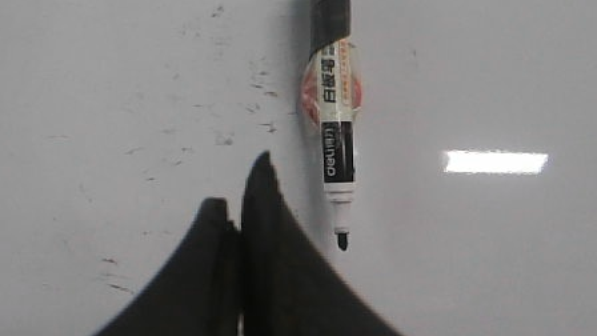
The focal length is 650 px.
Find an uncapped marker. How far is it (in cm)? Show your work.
Location: (333, 104)
Endpoints: (300, 102), (361, 102)
Apparent size = 361 - 300 = 61 px
Actual size ≈ 2.9 cm
Distance from the camera = focal length × actual size / apparent size = 650 × 2.9 / 61 = 30.9 cm
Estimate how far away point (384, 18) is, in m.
0.334
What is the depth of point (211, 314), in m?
0.082
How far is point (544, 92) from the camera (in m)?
0.324
